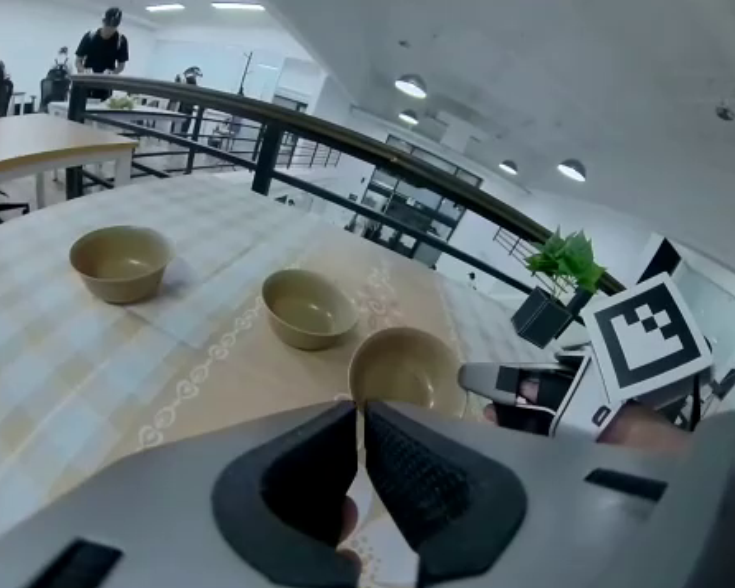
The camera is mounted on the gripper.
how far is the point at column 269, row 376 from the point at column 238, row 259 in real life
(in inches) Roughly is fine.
Approximately 8in
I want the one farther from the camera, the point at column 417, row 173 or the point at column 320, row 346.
The point at column 417, row 173
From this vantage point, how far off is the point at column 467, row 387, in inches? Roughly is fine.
Approximately 8in
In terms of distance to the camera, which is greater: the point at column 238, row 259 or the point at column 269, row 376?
The point at column 238, row 259
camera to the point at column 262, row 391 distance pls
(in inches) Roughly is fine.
Approximately 8in
